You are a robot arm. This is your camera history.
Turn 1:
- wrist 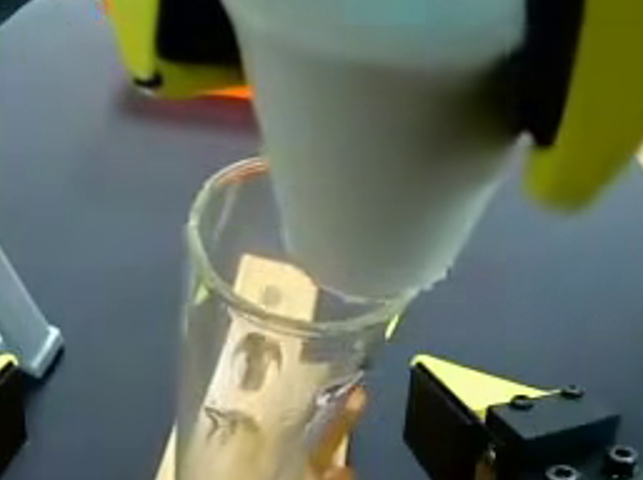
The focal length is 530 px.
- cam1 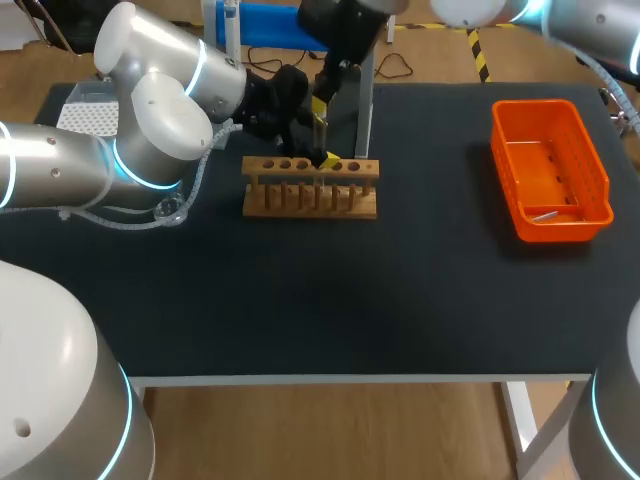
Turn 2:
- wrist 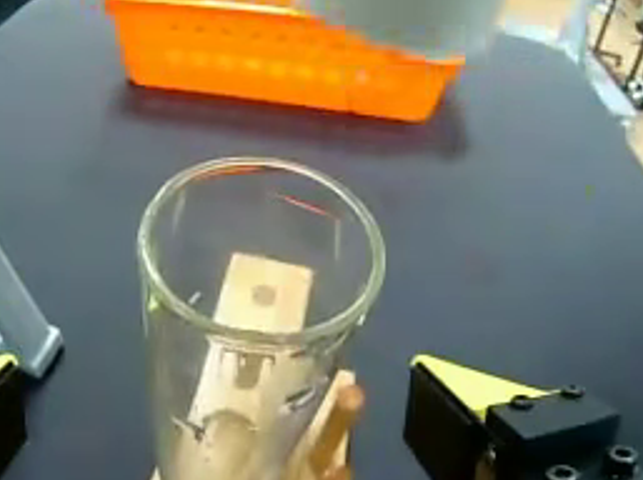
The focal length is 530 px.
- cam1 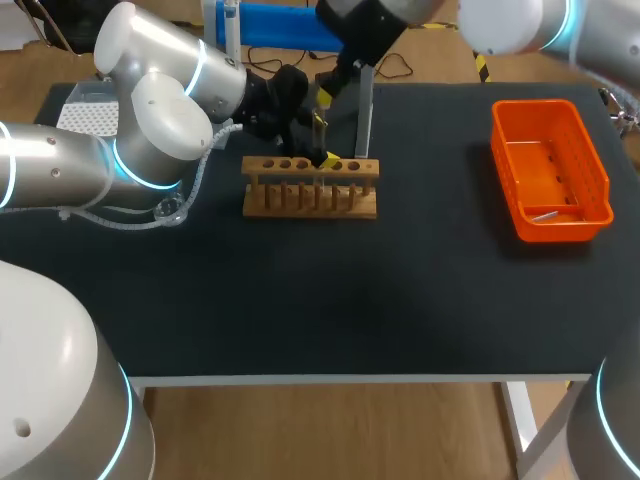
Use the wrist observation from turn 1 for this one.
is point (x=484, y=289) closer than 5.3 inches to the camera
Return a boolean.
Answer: false
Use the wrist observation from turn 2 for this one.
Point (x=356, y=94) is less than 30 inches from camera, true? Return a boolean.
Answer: true
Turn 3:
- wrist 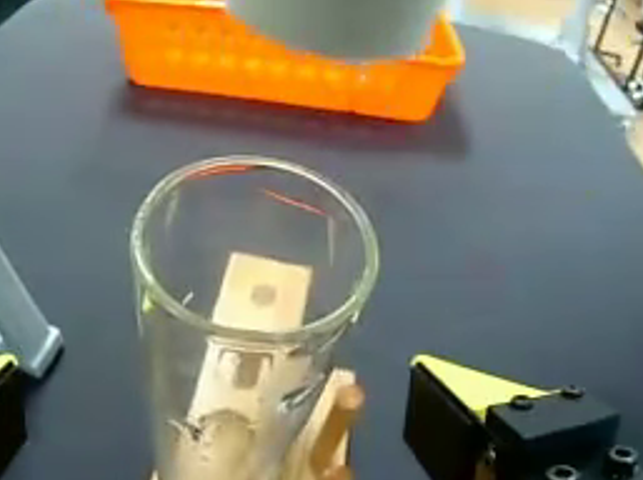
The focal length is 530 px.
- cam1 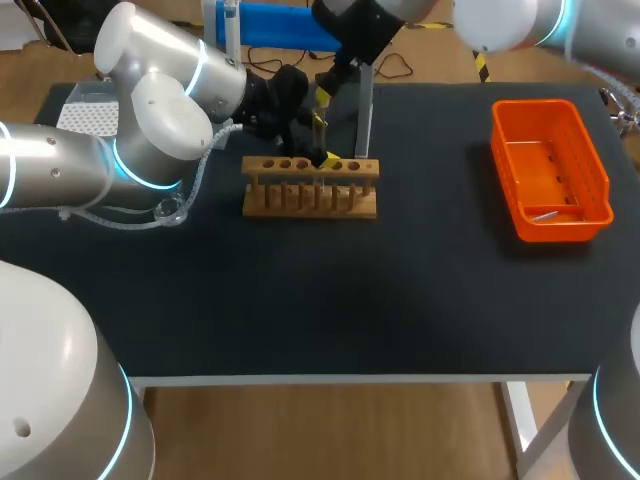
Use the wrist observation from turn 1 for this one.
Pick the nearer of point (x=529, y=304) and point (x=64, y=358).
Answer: point (x=64, y=358)
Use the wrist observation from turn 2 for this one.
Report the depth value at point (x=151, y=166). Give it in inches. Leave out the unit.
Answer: 13.7
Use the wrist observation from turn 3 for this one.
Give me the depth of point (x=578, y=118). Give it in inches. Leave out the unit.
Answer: 19.6
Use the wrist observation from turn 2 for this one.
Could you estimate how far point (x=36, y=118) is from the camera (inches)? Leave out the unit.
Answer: 14.3
